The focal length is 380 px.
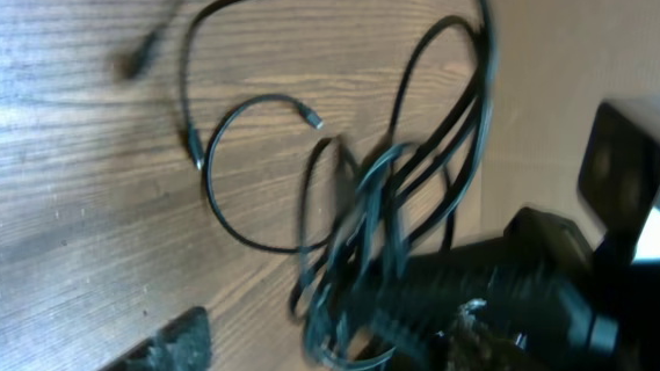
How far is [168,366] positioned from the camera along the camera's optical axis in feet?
0.232

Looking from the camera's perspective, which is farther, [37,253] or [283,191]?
[283,191]

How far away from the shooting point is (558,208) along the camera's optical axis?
2.744ft

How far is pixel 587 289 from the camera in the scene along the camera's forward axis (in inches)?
5.12

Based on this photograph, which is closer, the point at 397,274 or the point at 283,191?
the point at 397,274

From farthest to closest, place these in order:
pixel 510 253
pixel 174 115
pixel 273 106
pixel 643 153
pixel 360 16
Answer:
pixel 360 16 > pixel 273 106 > pixel 174 115 > pixel 510 253 > pixel 643 153

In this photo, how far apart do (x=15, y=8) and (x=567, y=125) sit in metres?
0.886

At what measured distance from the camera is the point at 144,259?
25.8 cm

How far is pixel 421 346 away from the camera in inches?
5.70

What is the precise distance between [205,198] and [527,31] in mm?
780

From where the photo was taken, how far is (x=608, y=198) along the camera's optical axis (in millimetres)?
130

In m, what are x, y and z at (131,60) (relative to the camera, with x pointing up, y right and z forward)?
(0.078, -0.125, 0.240)

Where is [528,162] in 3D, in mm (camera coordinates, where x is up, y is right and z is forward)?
(52, 453, 850)

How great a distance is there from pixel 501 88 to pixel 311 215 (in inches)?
25.55

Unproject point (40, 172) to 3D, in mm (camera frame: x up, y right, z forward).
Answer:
(7, -158, 207)

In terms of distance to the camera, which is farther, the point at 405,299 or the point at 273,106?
the point at 273,106

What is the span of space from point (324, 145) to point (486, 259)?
281 mm

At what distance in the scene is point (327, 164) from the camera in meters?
0.413

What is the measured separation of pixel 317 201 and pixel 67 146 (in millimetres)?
234

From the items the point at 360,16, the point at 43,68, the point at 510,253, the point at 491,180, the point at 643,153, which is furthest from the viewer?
the point at 491,180

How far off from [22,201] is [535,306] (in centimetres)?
24.7

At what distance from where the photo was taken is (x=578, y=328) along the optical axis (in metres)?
0.119

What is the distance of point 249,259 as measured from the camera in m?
0.334
